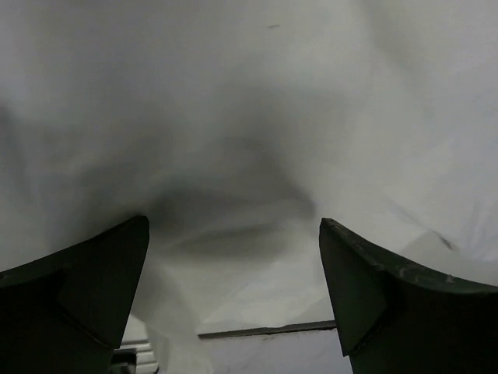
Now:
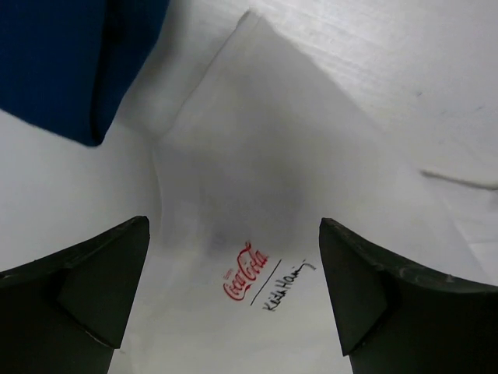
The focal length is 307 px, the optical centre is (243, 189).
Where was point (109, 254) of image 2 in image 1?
on the gripper
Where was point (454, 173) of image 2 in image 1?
out of view
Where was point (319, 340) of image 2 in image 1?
out of view
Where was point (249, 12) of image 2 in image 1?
out of view
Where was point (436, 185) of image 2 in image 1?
out of view
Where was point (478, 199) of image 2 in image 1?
out of view
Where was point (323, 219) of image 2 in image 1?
on the gripper
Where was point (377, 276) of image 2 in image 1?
on the gripper
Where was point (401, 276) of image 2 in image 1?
on the gripper
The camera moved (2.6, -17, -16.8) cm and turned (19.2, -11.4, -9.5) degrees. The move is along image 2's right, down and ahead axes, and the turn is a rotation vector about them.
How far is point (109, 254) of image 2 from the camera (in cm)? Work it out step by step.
Same point in image 1: it moves with the camera, so can't triangulate
Estimated depth ≈ 10.8 cm
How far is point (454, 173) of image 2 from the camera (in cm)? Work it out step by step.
Same point in image 1: out of view, so can't triangulate
Estimated depth ≈ 19.0 cm
